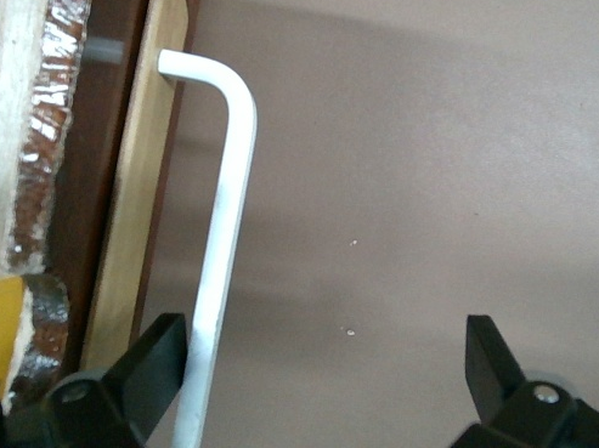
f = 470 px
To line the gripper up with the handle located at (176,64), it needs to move 0.045 meters to the left.
